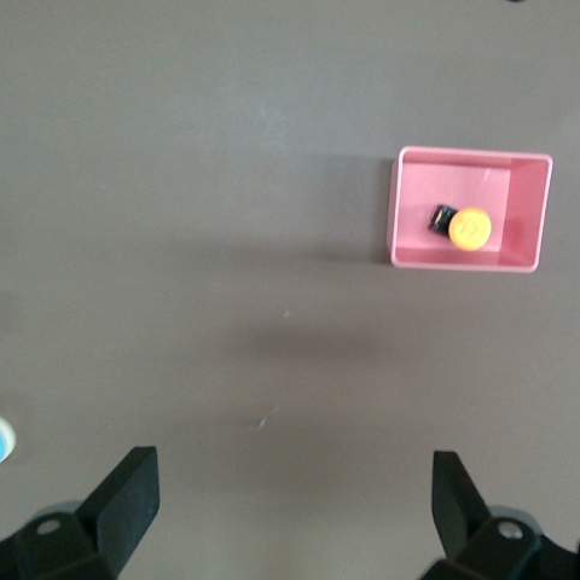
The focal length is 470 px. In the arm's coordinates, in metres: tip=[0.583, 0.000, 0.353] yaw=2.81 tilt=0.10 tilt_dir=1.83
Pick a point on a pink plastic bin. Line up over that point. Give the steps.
Pink plastic bin: pixel (505, 184)
Where the gripper would land: (299, 283)
Offset right in the picture ≈ 0.224 m
Offset up in the picture ≈ 0.104 m
Picture right, in the arm's axes = (cos(yaw), sin(yaw)) = (cos(2.81), sin(2.81)) = (-0.946, 0.326)
Picture up, in the arm's axes = (-sin(yaw), cos(yaw)) = (-0.326, -0.946)
Move = offset right · picture right + offset up · picture up = 0.224 · (-0.946, 0.326) + 0.104 · (-0.326, -0.946) = (-0.246, -0.025) m
Goal = tip + move = (0.583, 0.000) + (-0.246, -0.025) = (0.337, -0.025) m
Length of the move = √((-0.246)² + (-0.025)²) = 0.247 m
Lined up already (within 0.02 m)? 0.247 ≥ 0.02, so no
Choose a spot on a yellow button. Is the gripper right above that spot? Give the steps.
Yellow button: pixel (470, 224)
Where the gripper would land: (299, 283)
Offset right in the picture ≈ 0.158 m
Offset up in the picture ≈ 0.066 m
Picture right, in the arm's axes = (cos(yaw), sin(yaw)) = (cos(2.81), sin(2.81)) = (-0.946, 0.326)
Picture up, in the arm's axes = (-sin(yaw), cos(yaw)) = (-0.326, -0.946)
Move = offset right · picture right + offset up · picture up = 0.158 · (-0.946, 0.326) + 0.066 · (-0.326, -0.946) = (-0.171, -0.011) m
Goal = tip + move = (0.583, 0.000) + (-0.171, -0.011) = (0.412, -0.011) m
Length of the move = √((-0.171)² + (-0.011)²) = 0.171 m
Lined up (within 0.02 m)? 0.171 ≥ 0.02, so no
